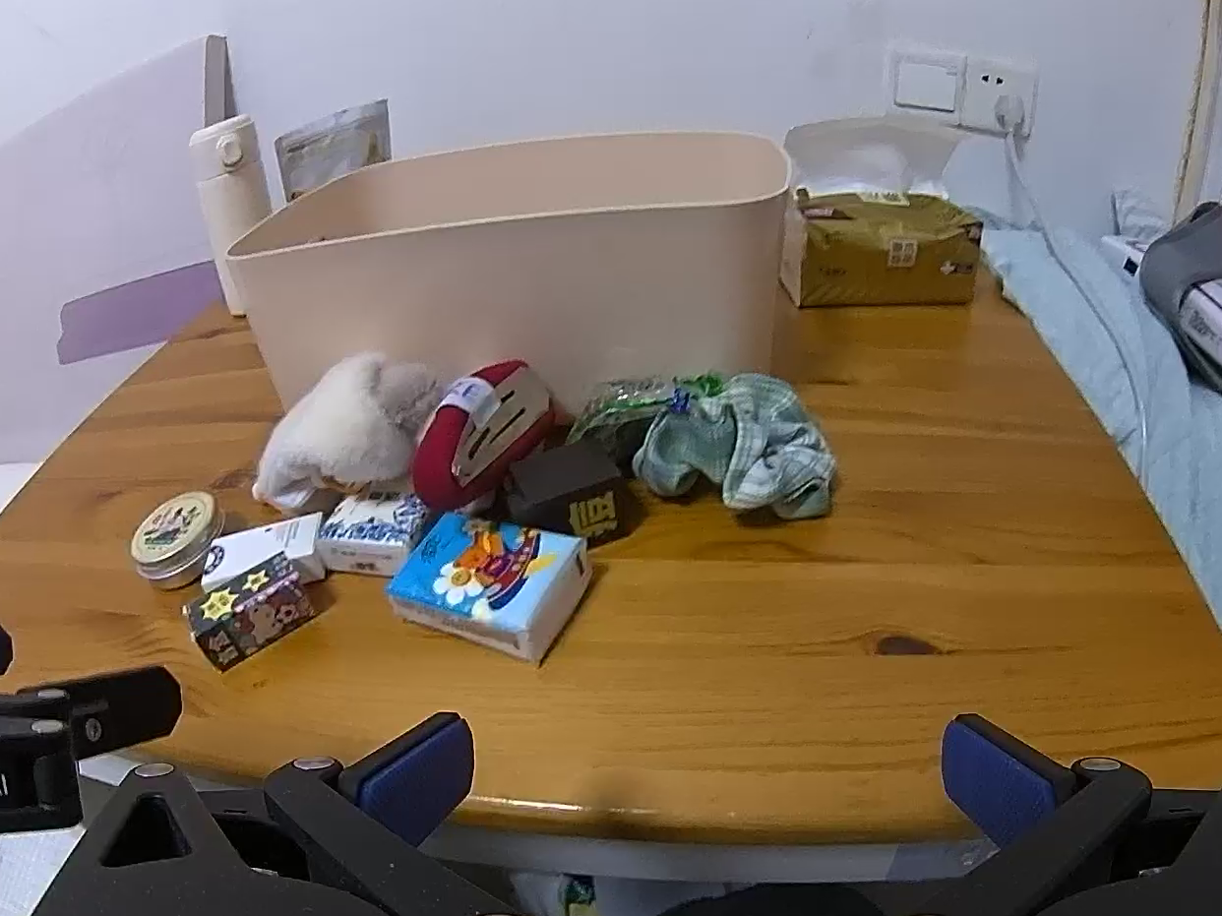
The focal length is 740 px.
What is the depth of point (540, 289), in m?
0.304
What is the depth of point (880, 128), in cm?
44.2
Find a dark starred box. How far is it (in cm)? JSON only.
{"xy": [257, 606], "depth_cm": 25.0}
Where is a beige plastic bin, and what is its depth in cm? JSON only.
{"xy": [606, 255], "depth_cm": 29.4}
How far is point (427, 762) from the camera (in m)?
0.108
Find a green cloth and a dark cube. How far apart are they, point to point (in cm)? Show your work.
Green cloth: pixel (749, 438), depth ≈ 29.7 cm
Dark cube: pixel (574, 491), depth ≈ 28.3 cm
Difference in the image plane ≈ 7.2 cm
Depth difference = 29.7 - 28.3 = 1.4 cm
Distance = √(difference in the image plane² + depth difference²) = √(7.2² + 1.4²) = 7.3 cm
